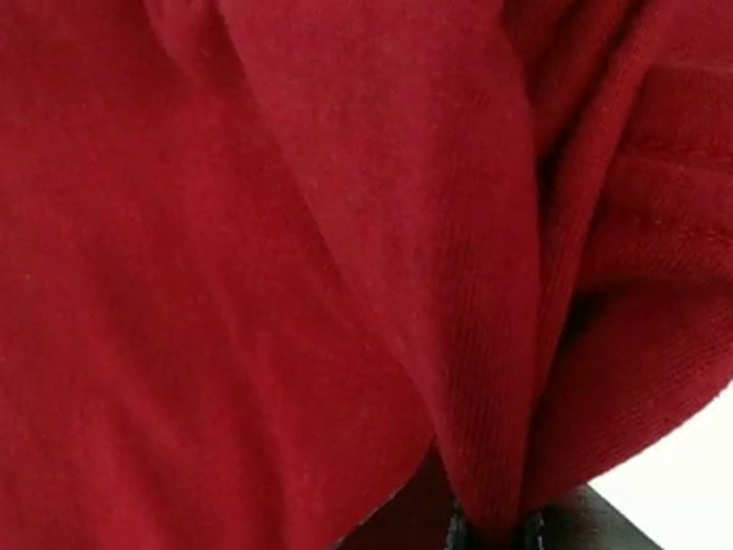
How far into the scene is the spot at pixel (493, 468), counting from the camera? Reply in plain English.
Along the camera's viewing axis, the spot at pixel (493, 468) is 94 mm out.
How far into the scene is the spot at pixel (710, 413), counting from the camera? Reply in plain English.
Along the camera's viewing axis, the spot at pixel (710, 413) is 254 mm out.
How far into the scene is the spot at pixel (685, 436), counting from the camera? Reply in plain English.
Along the camera's viewing axis, the spot at pixel (685, 436) is 256 mm out.
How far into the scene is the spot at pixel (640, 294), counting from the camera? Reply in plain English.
Along the camera's viewing axis, the spot at pixel (640, 294) is 102 mm out.
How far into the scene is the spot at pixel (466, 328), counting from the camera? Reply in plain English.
Along the camera's viewing axis, the spot at pixel (466, 328) is 95 mm out.
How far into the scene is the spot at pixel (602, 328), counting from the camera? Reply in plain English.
Along the camera's viewing axis, the spot at pixel (602, 328) is 103 mm out.
